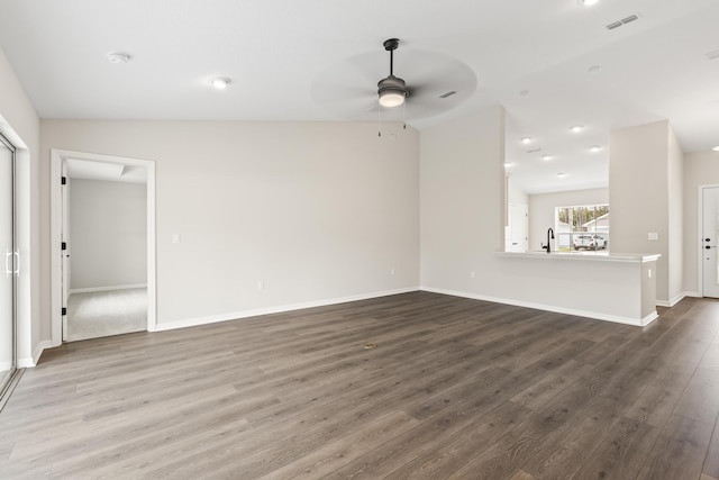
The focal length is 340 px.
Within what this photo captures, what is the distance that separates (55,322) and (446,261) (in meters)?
5.90

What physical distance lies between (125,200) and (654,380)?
32.0 ft

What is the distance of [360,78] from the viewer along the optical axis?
3.95m

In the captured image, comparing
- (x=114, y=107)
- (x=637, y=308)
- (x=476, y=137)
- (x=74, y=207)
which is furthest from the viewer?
(x=74, y=207)

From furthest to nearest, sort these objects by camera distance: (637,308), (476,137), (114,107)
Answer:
(476,137) > (637,308) > (114,107)

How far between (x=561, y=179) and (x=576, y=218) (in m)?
1.92

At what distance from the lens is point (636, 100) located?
16.0 ft

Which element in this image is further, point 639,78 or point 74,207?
point 74,207

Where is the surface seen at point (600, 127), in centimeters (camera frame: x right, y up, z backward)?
(412, 192, -589)

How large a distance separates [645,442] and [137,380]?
3679 millimetres

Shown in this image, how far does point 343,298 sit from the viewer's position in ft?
20.1

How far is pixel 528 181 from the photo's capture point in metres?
10.1

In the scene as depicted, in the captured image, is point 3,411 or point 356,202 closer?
point 3,411

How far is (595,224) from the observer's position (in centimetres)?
1022

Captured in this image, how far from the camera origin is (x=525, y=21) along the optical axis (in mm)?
3104

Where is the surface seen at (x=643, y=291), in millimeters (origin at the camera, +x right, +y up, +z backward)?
(3656, -666, -4441)

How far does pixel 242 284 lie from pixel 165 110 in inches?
96.7

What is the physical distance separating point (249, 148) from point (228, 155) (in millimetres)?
335

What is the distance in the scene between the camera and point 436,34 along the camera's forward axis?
323 centimetres

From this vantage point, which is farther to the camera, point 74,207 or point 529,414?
point 74,207

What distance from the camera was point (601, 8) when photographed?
294 centimetres

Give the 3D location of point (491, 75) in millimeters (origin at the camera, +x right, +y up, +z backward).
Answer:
(1709, 2123, -4461)

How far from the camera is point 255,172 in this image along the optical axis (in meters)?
5.14
